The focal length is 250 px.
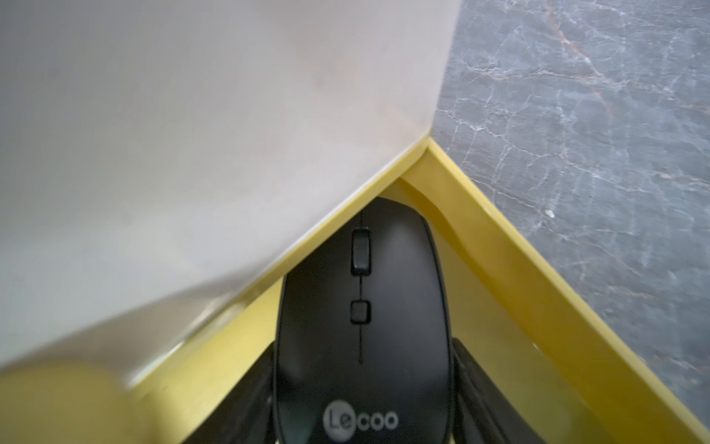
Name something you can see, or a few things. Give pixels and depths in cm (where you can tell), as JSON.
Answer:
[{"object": "black mouse", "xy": [361, 326], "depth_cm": 8.0}, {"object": "yellow wall", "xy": [499, 249]}]

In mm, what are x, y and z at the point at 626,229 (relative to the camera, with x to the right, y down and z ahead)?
(138, 7, 129)

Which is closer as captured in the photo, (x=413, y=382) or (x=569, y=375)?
(x=413, y=382)

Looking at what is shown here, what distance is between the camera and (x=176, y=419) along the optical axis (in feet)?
0.40

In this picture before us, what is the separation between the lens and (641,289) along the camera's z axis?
4.75 inches

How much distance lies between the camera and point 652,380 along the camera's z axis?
6.8 cm

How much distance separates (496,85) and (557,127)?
4.4 centimetres

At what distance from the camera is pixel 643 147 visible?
0.14 metres

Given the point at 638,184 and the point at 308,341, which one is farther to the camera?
the point at 638,184

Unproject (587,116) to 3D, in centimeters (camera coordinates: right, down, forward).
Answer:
(13.5, -5.5, 14.8)

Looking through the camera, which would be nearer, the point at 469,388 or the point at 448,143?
the point at 469,388

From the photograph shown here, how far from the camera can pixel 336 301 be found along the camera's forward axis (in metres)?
0.08

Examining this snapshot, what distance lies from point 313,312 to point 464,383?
0.05 metres

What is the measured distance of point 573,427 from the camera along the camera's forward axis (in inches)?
4.24

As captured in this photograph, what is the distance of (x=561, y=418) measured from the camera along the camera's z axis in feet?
0.36

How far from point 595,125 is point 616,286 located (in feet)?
0.28

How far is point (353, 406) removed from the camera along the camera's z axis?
0.07m

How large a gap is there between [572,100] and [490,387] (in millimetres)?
166
